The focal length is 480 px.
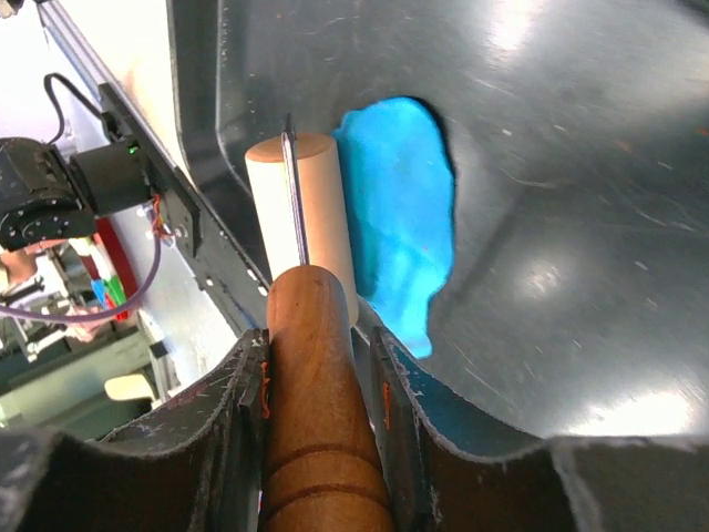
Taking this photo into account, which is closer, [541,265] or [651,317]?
[651,317]

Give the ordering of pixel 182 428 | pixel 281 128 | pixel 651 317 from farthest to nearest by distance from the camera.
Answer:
pixel 281 128 → pixel 651 317 → pixel 182 428

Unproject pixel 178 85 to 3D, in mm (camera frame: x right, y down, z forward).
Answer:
(-106, -109, 285)

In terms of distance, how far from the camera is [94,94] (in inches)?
21.18

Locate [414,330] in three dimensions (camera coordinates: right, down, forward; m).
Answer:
(0.029, 0.032, 0.235)

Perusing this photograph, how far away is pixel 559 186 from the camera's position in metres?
0.15

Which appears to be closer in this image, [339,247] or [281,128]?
[339,247]

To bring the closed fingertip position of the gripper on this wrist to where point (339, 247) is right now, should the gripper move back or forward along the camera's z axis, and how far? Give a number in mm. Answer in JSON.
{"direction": "forward", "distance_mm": 68}

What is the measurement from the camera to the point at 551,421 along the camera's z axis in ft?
0.62

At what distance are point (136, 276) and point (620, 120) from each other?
78.8 centimetres

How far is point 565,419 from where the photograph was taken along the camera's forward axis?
0.603ft

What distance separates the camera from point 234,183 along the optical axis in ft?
1.09

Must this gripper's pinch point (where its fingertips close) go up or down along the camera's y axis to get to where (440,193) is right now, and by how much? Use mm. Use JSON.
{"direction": "up", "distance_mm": 49}

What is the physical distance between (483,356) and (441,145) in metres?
0.09

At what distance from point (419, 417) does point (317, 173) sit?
135mm

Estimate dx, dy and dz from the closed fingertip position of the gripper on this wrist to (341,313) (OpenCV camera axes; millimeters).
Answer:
(5, -7, -3)

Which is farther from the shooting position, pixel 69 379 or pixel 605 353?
pixel 69 379

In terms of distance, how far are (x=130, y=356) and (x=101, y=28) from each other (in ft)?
18.44

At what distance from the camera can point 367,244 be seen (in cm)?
23.8

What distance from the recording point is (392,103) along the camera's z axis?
7.22 inches

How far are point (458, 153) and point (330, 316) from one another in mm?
77

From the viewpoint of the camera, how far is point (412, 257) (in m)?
0.21

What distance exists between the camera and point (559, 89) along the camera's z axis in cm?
13.5

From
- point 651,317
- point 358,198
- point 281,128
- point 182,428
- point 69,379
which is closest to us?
point 182,428

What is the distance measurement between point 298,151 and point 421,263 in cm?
7.0

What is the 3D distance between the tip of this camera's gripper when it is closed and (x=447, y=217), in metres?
0.07

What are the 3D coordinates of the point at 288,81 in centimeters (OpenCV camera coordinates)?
(-3.3, -9.0, 23.4)
